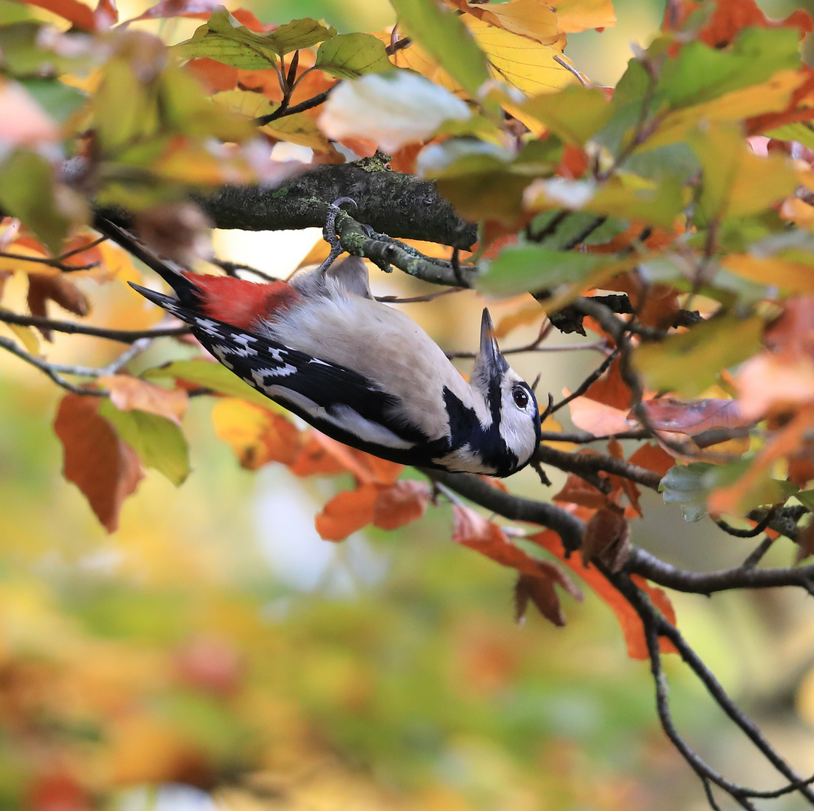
Question: gripper aperture needed for the great spotted woodpecker at [360, 368]?
[A] 6.7cm
[B] 4.1cm
Answer: A

Question: camera to the great spotted woodpecker at [360, 368] distance pls
[A] 60.6cm
[B] 28.9cm
[C] 41.9cm
[D] 87.7cm
Answer: A

Question: What is the longest measurement of the green leaf at [248, 41]?
[A] 33.2cm
[B] 5.9cm
[C] 18.7cm
[D] 10.5cm
Answer: B

Question: The green leaf at [248, 41] — depth?
[A] 24.8cm
[B] 46.2cm
[C] 7.1cm
[D] 13.3cm
Answer: B

Question: In the actual world, the great spotted woodpecker at [360, 368] is how far from the green leaf at [248, 41]?
[A] 18.8cm
[B] 8.6cm
[C] 5.8cm
[D] 12.7cm
Answer: A

